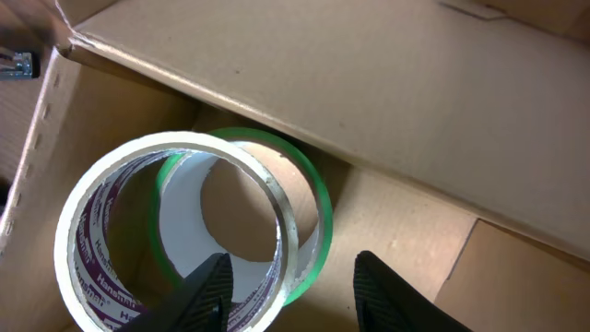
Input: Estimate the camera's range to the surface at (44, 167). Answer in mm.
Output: 98
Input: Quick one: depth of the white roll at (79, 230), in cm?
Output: 10.5
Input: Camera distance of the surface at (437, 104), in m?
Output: 0.099
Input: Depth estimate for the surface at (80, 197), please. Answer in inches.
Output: 3.9
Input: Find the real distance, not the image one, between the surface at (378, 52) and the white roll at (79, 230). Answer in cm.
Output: 12.6
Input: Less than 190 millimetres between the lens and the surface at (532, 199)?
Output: Yes
